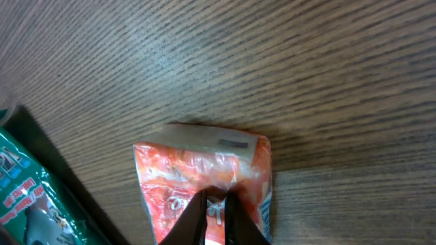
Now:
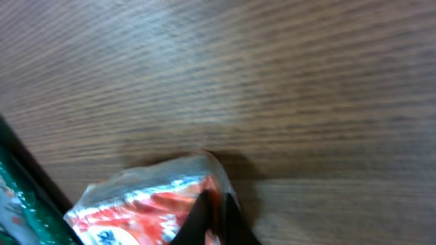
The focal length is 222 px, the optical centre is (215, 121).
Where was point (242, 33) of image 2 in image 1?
[293, 30]
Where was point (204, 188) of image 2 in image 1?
moved
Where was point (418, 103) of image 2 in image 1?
out of view
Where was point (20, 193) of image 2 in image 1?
[72, 222]
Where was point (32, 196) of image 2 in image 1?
[82, 223]
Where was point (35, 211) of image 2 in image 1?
[85, 239]
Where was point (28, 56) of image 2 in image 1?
[83, 86]
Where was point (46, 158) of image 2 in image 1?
[95, 184]
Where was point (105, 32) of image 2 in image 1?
[155, 51]
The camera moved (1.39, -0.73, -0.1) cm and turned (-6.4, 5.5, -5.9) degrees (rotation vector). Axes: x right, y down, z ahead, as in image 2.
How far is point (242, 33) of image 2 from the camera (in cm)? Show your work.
Match in image 1: (293, 30)
Lens distortion: small
Without the rotation = (293, 30) rotated by (6.4, -5.5, 5.9) degrees = (283, 11)
Disparity in x = 283 - 242 = 41 px
Pixels from centre = 283 - 215 = 68 px
Depth = (focal length * move right - pixels from centre * move ahead) / disparity = (222 * 1.39 - 68 * (-0.1)) / 41 = (308.58 - (-6.8)) / 41 = 315.38 / 41 = 7.7 cm
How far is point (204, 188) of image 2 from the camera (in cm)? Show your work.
Match in image 1: it moved, so can't triangulate
Depth by eye ≈ 9.0 cm
